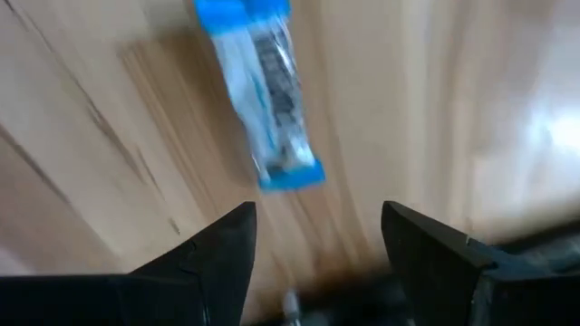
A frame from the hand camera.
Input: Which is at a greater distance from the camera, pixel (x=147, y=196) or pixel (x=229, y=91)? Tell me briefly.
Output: Between pixel (x=147, y=196) and pixel (x=229, y=91), the one lying at greater depth is pixel (x=147, y=196).
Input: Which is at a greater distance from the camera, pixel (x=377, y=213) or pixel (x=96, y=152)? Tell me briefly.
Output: Between pixel (x=377, y=213) and pixel (x=96, y=152), the one lying at greater depth is pixel (x=377, y=213).
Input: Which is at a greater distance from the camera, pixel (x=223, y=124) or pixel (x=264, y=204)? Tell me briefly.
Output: Between pixel (x=223, y=124) and pixel (x=264, y=204), the one lying at greater depth is pixel (x=264, y=204).
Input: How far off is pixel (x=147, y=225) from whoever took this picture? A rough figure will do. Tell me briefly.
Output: From the viewpoint of this photo, pixel (x=147, y=225) is 0.16 metres away.
